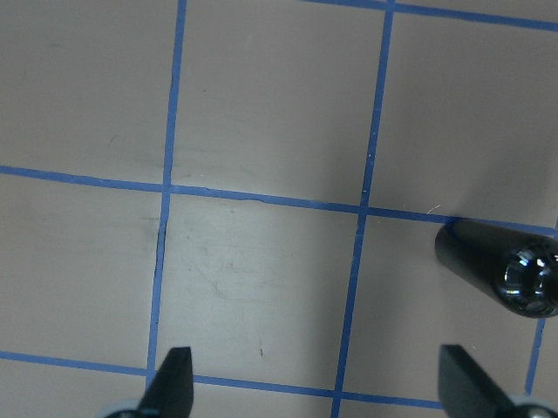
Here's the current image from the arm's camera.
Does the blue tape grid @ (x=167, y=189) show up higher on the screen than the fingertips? Yes.
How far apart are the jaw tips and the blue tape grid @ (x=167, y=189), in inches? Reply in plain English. 14.7 inches.
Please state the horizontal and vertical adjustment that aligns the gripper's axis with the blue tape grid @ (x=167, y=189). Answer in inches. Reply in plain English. Move 6.0 inches left and 1.9 inches up.
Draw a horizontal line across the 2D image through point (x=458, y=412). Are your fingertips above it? Yes.
